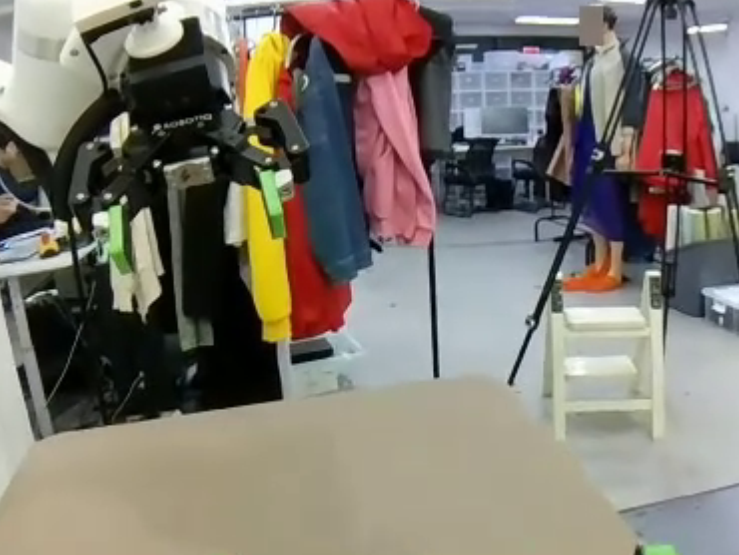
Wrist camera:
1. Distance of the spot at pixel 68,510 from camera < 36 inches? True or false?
True.
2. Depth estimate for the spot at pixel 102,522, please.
25.4 inches.
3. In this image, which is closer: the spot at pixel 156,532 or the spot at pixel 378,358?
The spot at pixel 156,532.
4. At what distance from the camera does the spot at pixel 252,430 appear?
32.4 inches.
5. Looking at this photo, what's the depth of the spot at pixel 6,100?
22.7 inches.
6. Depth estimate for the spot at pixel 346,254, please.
70.1 inches.
